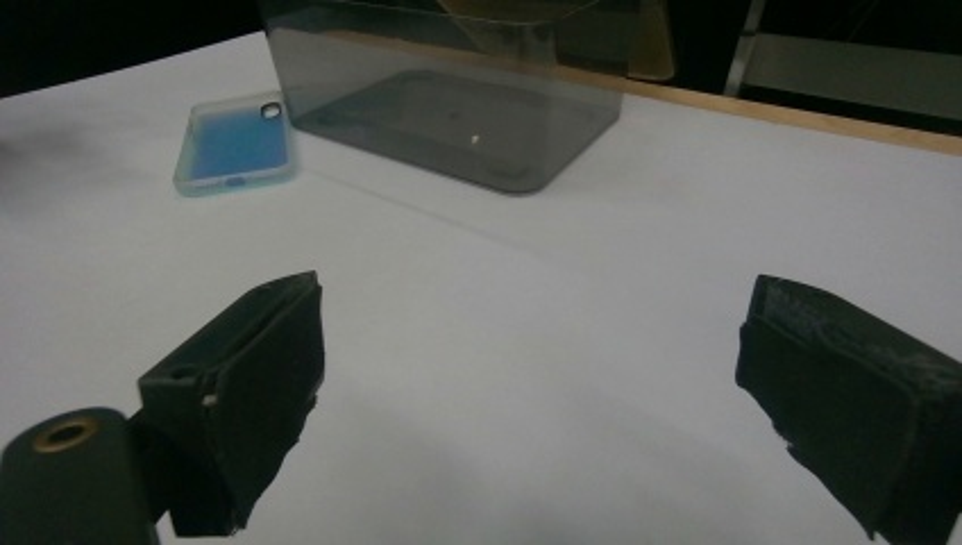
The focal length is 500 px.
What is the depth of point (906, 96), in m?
1.34
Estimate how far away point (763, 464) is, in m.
0.17
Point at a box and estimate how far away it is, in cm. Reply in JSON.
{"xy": [429, 82], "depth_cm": 28.7}
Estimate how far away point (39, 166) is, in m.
0.35
